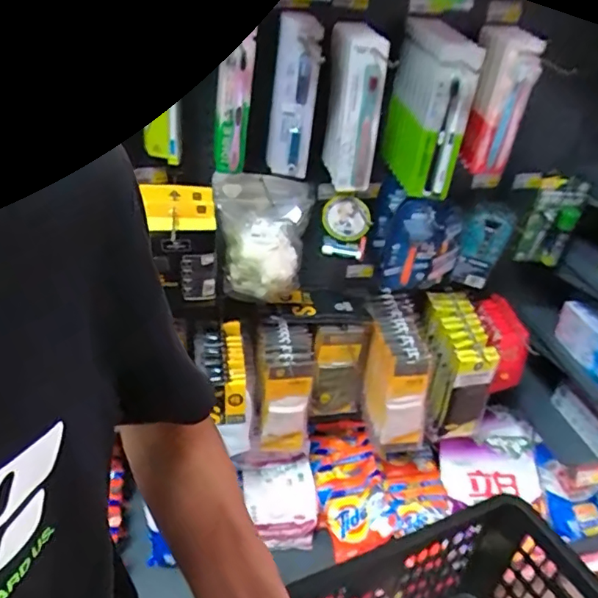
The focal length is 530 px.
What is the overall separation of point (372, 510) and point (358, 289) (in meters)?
0.556

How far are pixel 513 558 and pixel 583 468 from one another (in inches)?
18.91

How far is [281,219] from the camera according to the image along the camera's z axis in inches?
38.23

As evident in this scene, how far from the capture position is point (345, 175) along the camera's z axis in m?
0.920

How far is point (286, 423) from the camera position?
112.9 cm

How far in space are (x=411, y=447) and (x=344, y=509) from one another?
0.287 meters

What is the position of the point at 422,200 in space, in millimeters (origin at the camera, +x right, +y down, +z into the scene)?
(213, -170, 925)

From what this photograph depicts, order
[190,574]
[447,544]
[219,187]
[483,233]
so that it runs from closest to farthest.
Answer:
[190,574]
[447,544]
[219,187]
[483,233]

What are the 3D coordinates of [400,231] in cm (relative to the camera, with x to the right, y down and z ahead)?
(19.1, -12.6, 100.2)

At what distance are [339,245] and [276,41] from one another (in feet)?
1.207

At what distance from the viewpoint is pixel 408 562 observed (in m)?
0.736

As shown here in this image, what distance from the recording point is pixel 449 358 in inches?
46.06

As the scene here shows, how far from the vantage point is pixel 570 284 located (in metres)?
1.206

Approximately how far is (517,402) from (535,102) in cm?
76.9

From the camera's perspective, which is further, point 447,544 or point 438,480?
point 438,480

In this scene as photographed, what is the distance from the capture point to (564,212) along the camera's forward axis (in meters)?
1.144

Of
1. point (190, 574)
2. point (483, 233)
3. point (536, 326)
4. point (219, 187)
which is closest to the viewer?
point (190, 574)

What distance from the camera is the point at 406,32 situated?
3.030 feet

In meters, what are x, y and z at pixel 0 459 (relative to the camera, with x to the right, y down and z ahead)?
(-0.120, 0.065, 0.215)

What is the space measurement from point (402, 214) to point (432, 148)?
0.470 ft

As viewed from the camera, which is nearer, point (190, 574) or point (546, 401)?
point (190, 574)

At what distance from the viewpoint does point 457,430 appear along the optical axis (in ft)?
4.129

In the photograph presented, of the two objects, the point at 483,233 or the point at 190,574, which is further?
the point at 483,233
